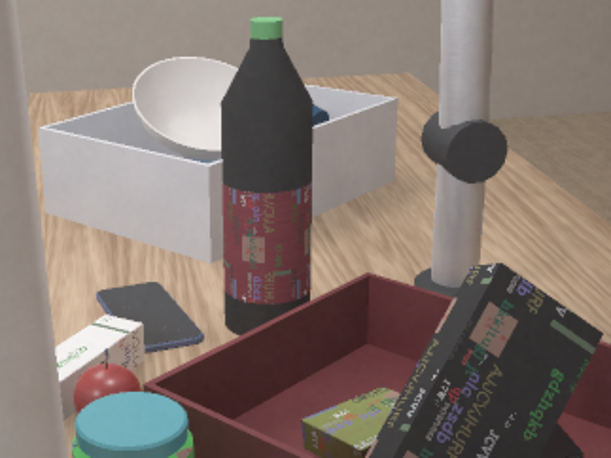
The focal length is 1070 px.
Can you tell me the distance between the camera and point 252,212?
103.0cm

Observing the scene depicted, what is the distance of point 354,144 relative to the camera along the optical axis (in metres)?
1.464

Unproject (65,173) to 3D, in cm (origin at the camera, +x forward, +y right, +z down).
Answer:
(138.2, -31.4, -7.4)

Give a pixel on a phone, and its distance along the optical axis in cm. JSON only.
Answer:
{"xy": [156, 315], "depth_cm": 110.6}

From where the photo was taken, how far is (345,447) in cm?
81.9

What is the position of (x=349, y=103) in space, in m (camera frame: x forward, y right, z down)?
(1.571, 0.060, -0.181)

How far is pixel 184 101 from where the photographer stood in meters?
1.445

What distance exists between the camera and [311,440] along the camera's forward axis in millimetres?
855

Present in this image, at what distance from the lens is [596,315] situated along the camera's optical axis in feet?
3.766

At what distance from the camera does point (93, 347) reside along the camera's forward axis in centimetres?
96.3

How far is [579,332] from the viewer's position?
2.522 feet
